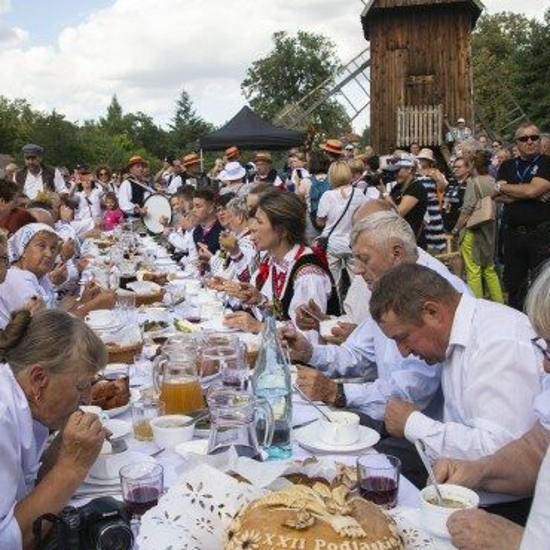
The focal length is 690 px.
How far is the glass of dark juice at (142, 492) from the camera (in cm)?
207.8
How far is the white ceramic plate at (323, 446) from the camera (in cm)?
253.0
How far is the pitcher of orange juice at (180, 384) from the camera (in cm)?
286.9
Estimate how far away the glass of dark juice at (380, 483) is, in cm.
201.8
